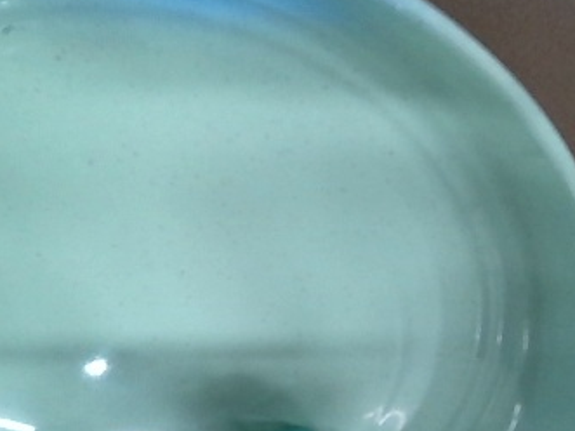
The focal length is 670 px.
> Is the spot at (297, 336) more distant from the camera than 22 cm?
No.
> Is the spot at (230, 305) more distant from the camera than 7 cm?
Yes.
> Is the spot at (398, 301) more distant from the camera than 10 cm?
Yes.
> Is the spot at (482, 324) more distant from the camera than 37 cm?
No.
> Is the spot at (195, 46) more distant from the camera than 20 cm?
No.
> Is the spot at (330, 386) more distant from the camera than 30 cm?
No.
